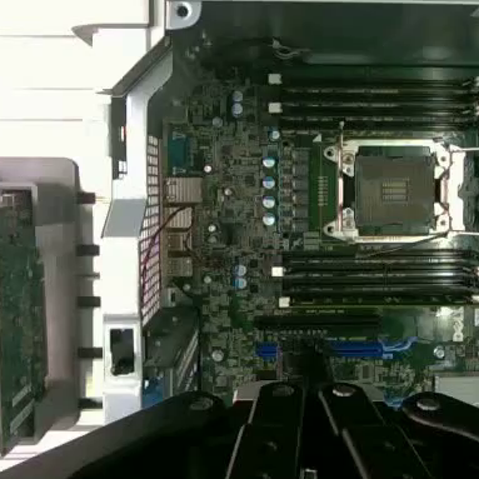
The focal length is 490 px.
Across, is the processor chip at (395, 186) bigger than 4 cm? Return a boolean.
True

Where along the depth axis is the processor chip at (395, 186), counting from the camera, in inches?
14.1 in.

